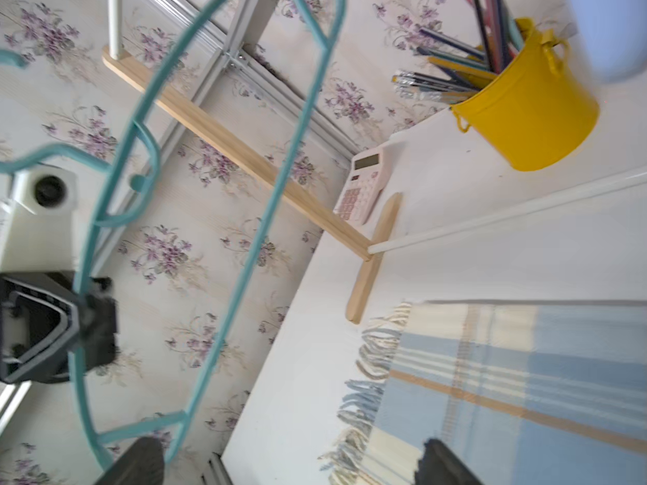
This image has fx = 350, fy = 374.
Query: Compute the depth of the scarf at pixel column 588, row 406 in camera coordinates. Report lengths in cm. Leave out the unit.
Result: 25.1
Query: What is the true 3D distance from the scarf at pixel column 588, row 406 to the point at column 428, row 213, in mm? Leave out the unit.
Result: 318
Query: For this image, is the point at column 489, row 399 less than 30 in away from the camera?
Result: Yes.
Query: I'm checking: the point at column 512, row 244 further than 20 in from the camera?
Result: No.
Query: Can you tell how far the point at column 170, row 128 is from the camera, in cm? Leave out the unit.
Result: 68.6
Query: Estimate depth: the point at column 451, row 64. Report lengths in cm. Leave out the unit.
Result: 41.3
